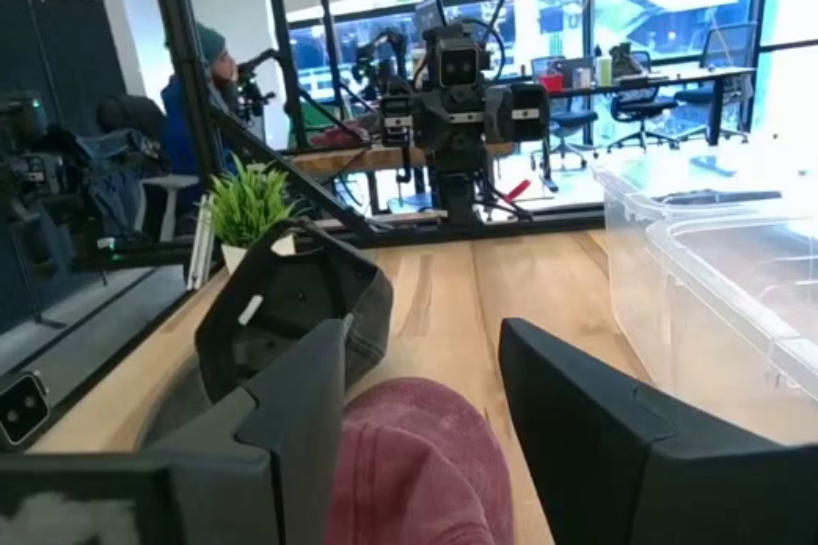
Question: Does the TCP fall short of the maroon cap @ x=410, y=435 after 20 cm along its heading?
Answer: No

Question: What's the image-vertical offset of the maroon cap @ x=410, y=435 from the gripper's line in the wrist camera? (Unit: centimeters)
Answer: 10.9 cm down

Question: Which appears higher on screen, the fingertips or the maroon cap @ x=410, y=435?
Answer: The fingertips

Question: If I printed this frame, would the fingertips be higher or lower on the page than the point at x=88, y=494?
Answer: Higher

